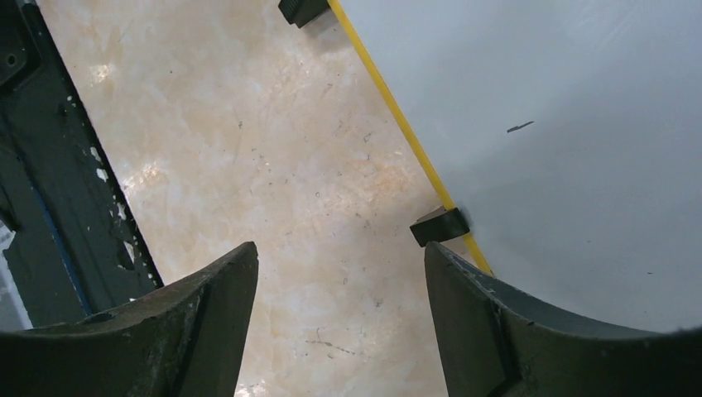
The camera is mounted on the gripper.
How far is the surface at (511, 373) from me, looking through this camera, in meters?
0.068 m
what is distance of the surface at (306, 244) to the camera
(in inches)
8.9 in
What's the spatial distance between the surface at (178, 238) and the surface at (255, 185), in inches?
2.8 in
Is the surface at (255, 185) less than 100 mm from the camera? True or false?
false
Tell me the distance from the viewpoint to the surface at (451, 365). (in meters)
0.108 m
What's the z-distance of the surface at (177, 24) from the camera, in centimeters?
24.2 cm
